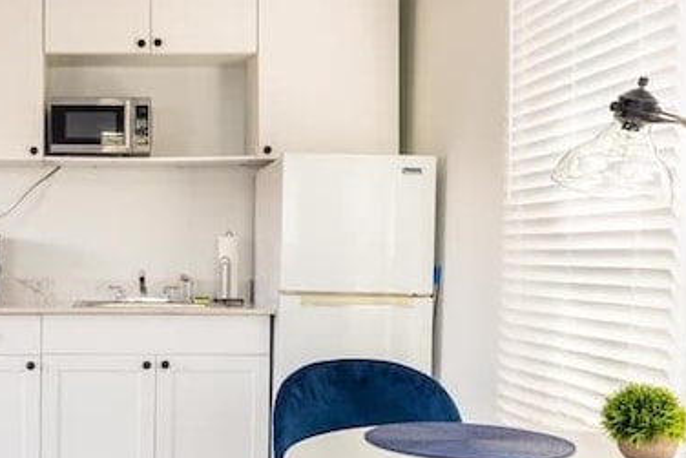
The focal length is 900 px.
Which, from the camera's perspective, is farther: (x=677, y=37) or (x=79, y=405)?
(x=79, y=405)

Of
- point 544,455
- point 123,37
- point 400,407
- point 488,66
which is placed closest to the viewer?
point 544,455

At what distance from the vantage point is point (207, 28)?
151 inches

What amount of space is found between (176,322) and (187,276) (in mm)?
601

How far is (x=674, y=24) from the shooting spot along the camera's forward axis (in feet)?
6.70

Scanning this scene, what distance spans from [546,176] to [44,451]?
7.42ft

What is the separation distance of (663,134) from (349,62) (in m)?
1.94

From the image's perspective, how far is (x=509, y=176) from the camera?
2.92 meters

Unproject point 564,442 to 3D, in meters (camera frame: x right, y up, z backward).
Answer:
(0.46, -0.45, -1.87)

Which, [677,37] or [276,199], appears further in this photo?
[276,199]

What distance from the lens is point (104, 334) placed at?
3.60 metres

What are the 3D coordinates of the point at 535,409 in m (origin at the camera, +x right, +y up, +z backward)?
(0.58, -0.54, -2.70)

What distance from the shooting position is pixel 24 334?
3580 millimetres

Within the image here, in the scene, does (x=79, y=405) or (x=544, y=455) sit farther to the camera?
(x=79, y=405)

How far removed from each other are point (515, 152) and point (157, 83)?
196cm

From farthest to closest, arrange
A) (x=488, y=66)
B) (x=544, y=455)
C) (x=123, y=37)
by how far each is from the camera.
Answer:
(x=123, y=37)
(x=488, y=66)
(x=544, y=455)

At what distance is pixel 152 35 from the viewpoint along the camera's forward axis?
3820 millimetres

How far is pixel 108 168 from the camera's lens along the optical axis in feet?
13.7

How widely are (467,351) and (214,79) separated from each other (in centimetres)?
184

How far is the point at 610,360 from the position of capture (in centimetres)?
230

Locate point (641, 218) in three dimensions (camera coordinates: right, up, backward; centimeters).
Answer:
(71, 3, -216)

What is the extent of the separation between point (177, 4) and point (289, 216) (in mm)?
1110

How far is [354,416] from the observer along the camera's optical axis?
2.52 metres
